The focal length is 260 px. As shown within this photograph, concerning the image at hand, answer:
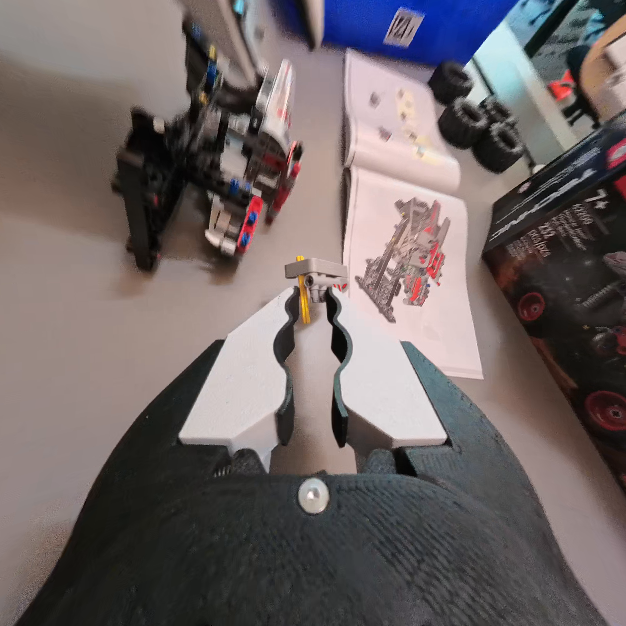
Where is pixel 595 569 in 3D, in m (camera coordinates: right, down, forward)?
(0.200, 0.182, 0.187)

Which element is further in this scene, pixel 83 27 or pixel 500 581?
pixel 83 27

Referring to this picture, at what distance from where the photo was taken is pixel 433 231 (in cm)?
25.0

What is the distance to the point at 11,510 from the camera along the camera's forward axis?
0.119 meters

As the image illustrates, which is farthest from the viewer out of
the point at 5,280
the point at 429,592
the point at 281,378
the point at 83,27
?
the point at 83,27

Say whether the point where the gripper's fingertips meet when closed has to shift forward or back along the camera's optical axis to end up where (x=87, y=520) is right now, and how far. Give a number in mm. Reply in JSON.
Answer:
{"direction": "back", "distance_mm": 103}

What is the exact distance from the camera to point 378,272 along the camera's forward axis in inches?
8.88

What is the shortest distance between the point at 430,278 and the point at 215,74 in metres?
0.218

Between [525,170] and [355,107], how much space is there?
25.7 centimetres

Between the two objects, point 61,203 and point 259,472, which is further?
point 61,203

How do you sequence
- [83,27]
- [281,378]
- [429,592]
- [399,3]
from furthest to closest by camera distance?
[399,3] > [83,27] > [281,378] > [429,592]

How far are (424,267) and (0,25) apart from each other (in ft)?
1.275

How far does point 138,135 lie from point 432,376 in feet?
0.557

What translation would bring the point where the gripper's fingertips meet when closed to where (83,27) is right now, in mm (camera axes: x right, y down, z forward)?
(-196, -230, 72)

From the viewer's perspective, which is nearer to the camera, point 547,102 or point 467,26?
point 467,26

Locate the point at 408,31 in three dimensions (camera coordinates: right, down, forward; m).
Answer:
(0.122, -0.358, 0.335)

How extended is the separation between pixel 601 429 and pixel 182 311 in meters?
0.344

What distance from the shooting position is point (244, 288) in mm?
188

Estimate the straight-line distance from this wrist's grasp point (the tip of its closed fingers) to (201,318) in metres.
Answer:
0.078

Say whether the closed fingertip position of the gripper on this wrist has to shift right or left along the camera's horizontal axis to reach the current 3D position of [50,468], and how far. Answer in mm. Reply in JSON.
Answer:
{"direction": "left", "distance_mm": 128}

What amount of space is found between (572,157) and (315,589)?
34.9 centimetres

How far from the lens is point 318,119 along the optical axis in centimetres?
27.3

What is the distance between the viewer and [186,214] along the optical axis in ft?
0.640

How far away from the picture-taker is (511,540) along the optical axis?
46mm

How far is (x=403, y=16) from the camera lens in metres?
0.317

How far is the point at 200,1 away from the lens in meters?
0.087

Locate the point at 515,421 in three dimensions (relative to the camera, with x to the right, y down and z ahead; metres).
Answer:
(0.165, 0.088, 0.213)
